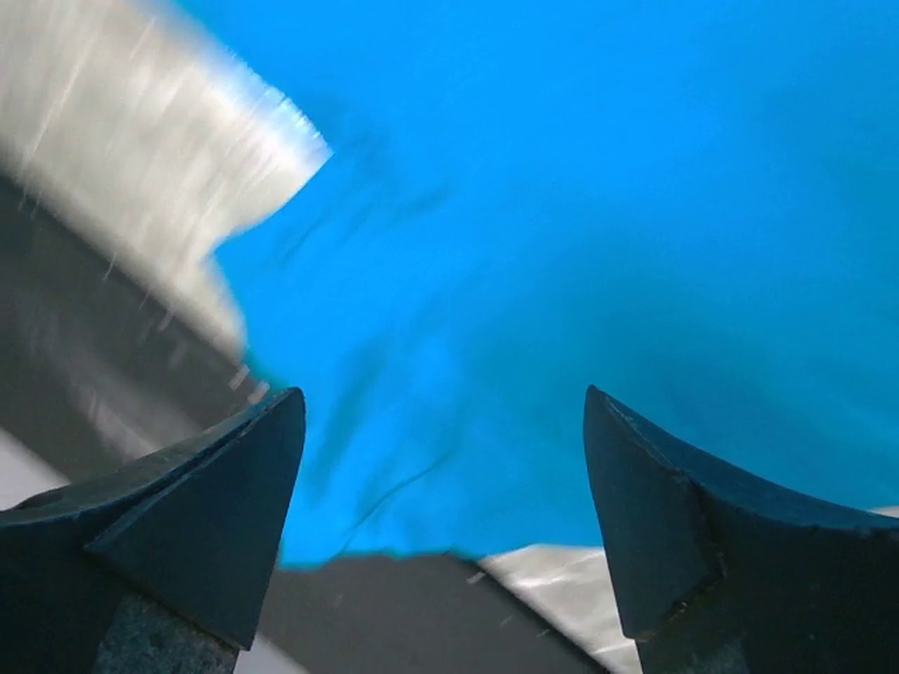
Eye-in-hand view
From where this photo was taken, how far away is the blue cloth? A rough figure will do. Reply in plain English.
That's 0.19 m.

